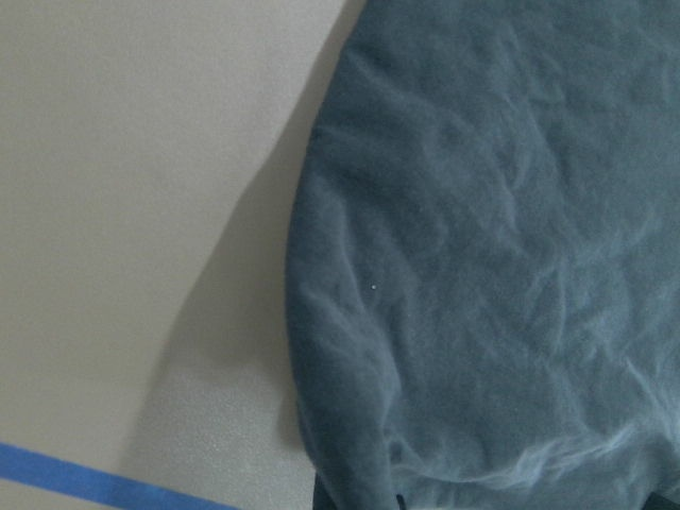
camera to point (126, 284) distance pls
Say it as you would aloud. Fourteen centimetres.
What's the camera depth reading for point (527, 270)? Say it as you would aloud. Twenty centimetres.
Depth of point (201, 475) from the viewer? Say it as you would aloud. Sixteen centimetres.
